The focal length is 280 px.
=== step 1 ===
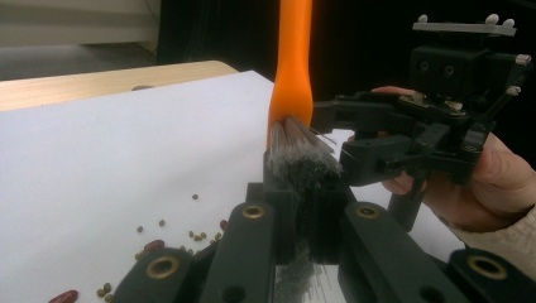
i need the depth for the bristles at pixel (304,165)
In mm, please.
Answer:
Roughly 86 millimetres from the viewpoint.
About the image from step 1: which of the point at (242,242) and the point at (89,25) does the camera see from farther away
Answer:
That would be the point at (89,25).
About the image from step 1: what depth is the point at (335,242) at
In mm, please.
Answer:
That's 81 millimetres.
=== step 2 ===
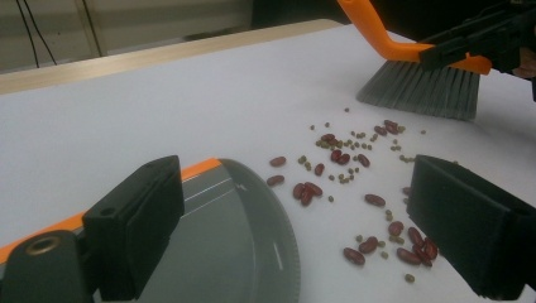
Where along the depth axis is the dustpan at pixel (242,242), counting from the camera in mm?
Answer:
It's roughly 184 millimetres from the lens.
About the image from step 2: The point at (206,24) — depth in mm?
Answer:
Close to 1543 millimetres.
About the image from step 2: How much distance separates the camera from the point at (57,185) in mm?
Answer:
About 203 millimetres.
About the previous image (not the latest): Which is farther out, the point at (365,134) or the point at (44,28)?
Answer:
The point at (44,28) is deeper.
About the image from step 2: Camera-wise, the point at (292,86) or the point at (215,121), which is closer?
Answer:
Pretty sure it's the point at (215,121).
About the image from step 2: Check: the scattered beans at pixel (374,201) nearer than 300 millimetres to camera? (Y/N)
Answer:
Y
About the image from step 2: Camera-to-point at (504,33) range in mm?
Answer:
It's about 248 millimetres away.
